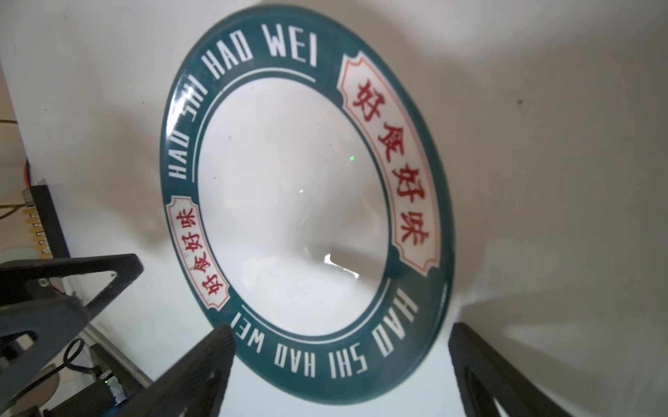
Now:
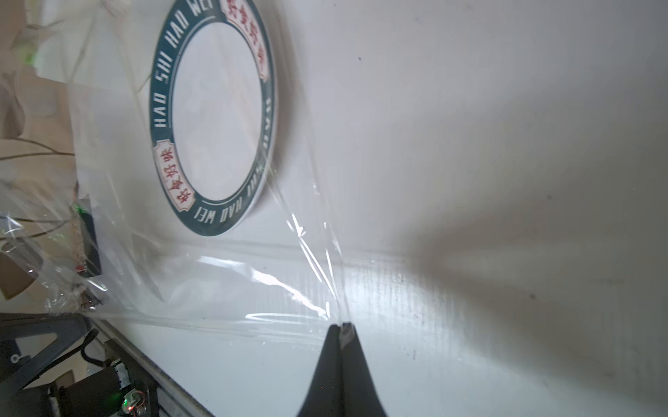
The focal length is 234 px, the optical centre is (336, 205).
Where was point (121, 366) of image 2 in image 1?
[114, 380]
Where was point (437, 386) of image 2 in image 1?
out of view
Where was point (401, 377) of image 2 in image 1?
out of view
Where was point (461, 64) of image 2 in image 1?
out of view
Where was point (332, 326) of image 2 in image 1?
moved
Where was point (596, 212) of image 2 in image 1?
out of view
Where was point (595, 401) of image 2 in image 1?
out of view
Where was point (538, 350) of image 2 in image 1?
out of view
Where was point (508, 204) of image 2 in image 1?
out of view
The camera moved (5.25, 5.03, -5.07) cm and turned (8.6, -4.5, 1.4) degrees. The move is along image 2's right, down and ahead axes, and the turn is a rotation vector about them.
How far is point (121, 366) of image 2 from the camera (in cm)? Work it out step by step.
In image 1: (114, 380)
Lens distortion: small, but non-square pixels can throw off triangulation
Estimated depth ≈ 38.2 cm
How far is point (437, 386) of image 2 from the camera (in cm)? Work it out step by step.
In image 1: out of view, so can't triangulate
Estimated depth ≈ 11.9 cm
